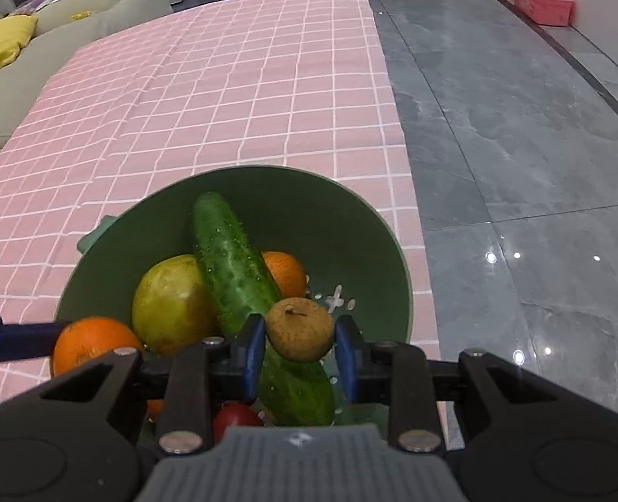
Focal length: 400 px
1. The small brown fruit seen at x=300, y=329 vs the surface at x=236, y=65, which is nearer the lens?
small brown fruit seen at x=300, y=329
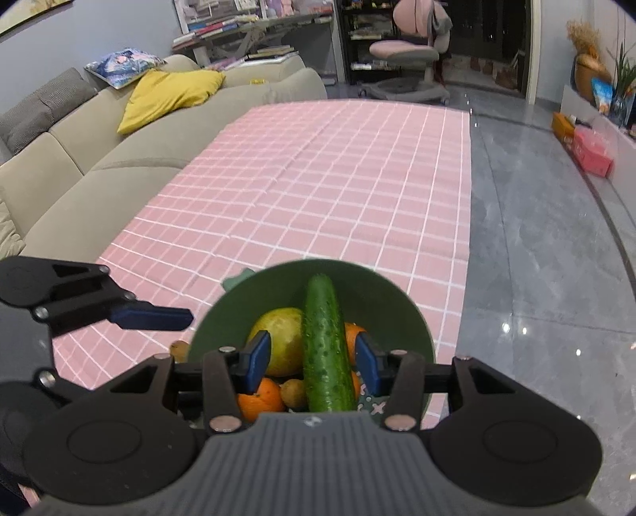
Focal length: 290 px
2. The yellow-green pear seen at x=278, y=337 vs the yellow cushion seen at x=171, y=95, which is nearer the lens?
yellow-green pear
